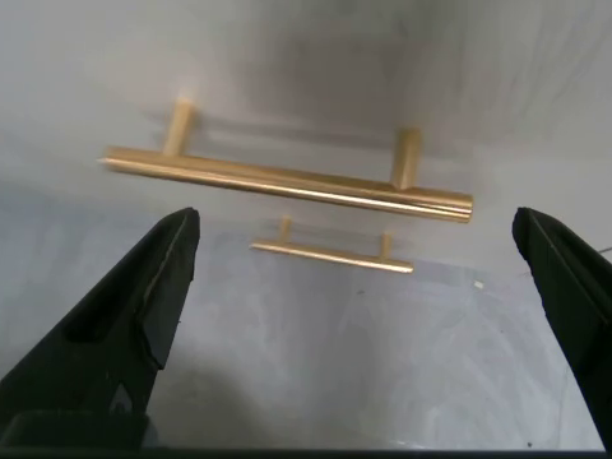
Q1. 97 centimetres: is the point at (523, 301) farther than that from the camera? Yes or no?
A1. No

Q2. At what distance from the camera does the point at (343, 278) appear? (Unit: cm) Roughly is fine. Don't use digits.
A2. Fifty-six centimetres

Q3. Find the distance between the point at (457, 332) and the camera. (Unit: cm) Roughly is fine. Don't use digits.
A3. Fifty-three centimetres

